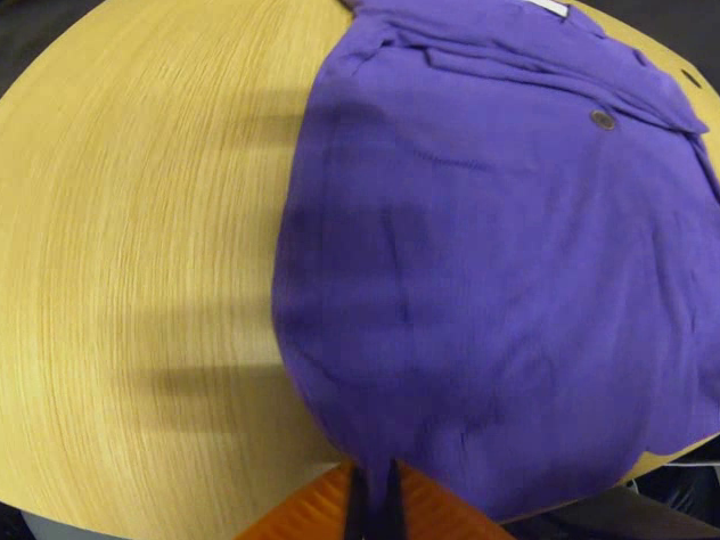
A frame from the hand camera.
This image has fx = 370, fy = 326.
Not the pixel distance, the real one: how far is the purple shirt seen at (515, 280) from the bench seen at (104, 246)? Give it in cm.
About 22.9 centimetres apart.

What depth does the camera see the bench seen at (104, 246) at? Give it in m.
Its depth is about 0.171 metres.

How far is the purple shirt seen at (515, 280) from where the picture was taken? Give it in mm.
180 millimetres, roughly.

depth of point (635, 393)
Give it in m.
That's 0.166 metres.

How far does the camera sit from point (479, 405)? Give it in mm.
It's about 160 millimetres away.

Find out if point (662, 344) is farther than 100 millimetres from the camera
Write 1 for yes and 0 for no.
1

